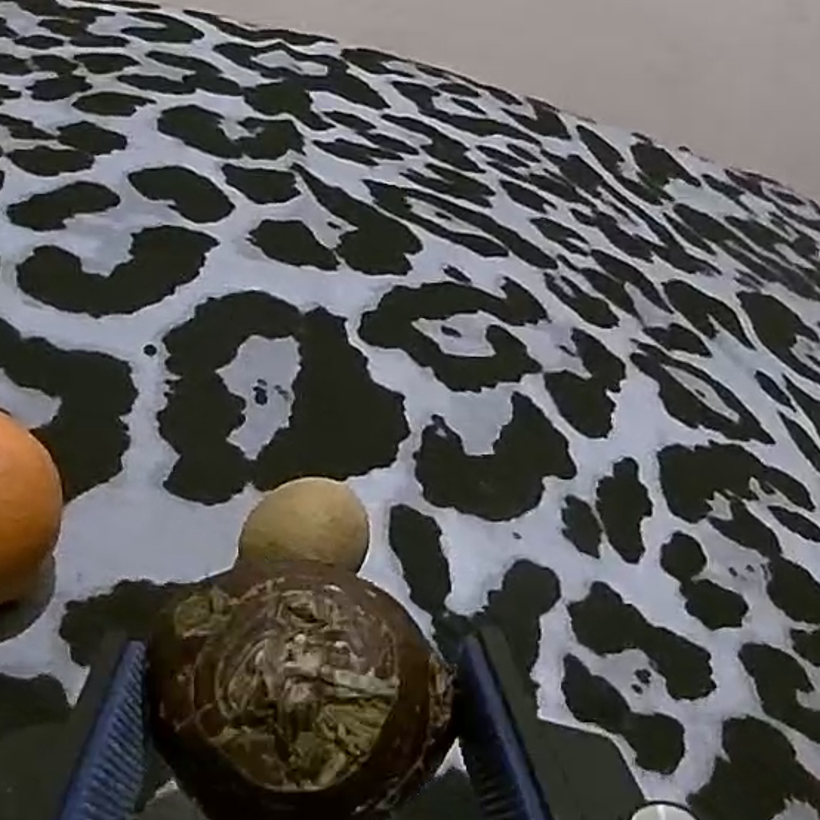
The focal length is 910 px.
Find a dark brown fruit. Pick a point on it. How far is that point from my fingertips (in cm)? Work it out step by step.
Where the fingertips would meet: at (300, 659), depth: about 13.1 cm
Dark brown fruit: at (299, 711), depth: about 10.6 cm
Forward = object depth - fingertip depth = 10.6 - 13.1 = -2.5 cm
Right of the fingertips: about 0.0 cm
Down from the fingertips: about 0.0 cm
Straight-line distance = sqrt(forward^2 + right^2 + down^2) = sqrt((-2.5)^2 + 0.0^2 + 0.0^2) = 2.5 cm
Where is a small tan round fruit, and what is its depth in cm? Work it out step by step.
Location: (316, 517)
Edges: (248, 516), (369, 528)
Size in the image = sqrt((369 - 248)^2 + (528 - 516)^2) = 122 px
Real size: about 2.6 cm
Depth = focal length * real size / size in the image = 910 * 2.6 / 122 = 19.4 cm
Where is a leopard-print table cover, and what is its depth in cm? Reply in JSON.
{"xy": [801, 530], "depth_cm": 26.4}
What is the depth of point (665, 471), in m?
0.27
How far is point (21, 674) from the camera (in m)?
0.17
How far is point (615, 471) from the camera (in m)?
0.26
